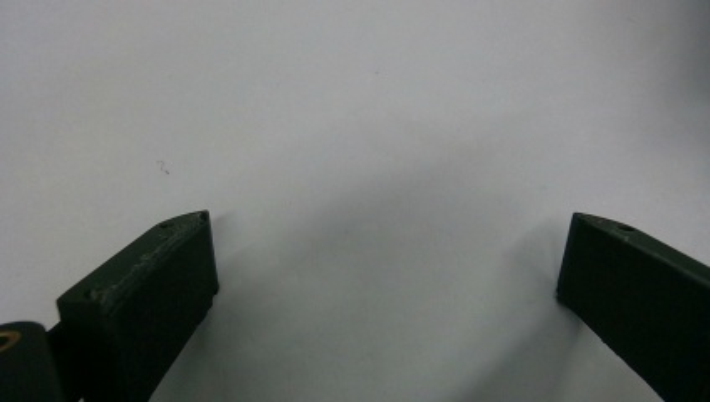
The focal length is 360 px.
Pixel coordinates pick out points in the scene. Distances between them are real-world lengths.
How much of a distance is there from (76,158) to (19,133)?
0.083ft

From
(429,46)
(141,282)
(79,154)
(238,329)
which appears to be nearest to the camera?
(141,282)

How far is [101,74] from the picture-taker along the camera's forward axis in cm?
13.7

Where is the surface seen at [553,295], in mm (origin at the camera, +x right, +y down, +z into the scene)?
(55, 26, 100)

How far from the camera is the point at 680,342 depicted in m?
0.061

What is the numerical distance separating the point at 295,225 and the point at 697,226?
0.121m

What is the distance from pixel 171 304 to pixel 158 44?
0.119 metres

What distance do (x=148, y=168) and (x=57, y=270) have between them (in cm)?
3.8

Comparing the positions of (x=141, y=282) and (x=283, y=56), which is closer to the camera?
(x=141, y=282)

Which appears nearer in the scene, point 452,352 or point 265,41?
point 452,352

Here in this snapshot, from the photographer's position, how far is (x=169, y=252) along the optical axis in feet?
0.227

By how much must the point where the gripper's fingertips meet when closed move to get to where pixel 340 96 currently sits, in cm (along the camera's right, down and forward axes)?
(-1.5, -4.5, 1.7)

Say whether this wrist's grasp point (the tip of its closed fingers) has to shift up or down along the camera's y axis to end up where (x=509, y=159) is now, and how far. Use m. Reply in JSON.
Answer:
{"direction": "up", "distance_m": 0.021}

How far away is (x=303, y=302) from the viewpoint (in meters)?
0.099

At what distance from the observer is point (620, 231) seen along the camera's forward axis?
72 millimetres

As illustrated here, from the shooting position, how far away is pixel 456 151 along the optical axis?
12.0 centimetres

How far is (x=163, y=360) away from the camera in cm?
6.7

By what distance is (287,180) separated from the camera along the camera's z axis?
11.6 centimetres

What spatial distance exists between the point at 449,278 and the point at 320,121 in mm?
67

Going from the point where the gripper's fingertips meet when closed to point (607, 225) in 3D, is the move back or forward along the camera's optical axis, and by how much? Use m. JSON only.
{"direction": "back", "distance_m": 0.038}

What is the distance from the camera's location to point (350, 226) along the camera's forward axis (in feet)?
0.356

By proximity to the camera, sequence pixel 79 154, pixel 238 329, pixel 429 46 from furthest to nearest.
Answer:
pixel 429 46 → pixel 79 154 → pixel 238 329

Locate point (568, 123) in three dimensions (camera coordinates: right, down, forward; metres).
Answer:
(0.074, -0.027, 0.125)

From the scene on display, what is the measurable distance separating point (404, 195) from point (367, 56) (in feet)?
0.201

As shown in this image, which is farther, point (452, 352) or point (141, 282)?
point (452, 352)

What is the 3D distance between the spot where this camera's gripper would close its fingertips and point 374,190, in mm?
12

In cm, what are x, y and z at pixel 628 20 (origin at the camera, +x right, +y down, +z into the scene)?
(11.1, -7.3, 14.7)
